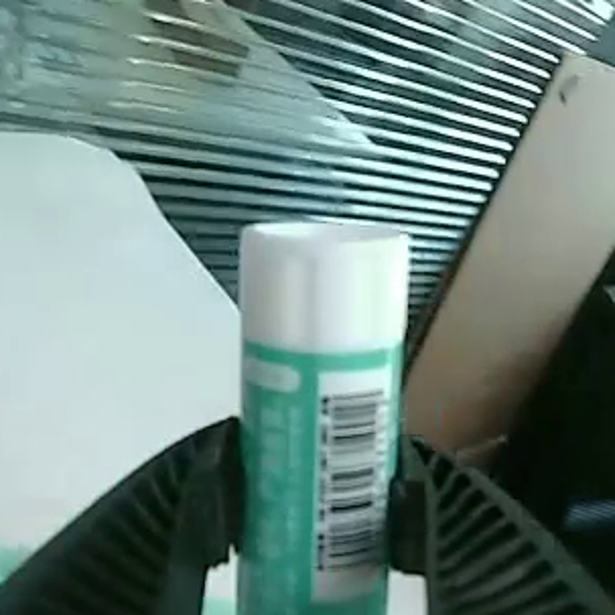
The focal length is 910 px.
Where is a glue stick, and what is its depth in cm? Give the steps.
Location: (323, 307)
Edges: (243, 505), (389, 507)
Size in the image = sqrt((389 - 243)^2 + (507 - 505)^2) = 146 px
Real size ≈ 2.0 cm
Depth = focal length * real size / size in the image = 910 * 2.0 / 146 = 12.5 cm
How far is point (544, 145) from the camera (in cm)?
121.3
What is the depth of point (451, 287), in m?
1.297
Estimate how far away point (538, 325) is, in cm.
150.5
